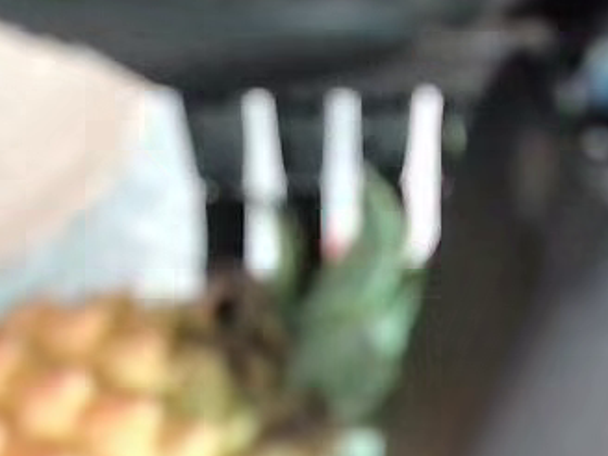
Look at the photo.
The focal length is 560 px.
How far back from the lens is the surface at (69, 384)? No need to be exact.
4 in
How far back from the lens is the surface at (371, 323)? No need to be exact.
5 in
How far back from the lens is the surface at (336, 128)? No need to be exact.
5 in
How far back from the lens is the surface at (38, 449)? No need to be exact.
4 in
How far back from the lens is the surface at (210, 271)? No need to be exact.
6 in
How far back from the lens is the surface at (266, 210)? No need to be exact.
6 in
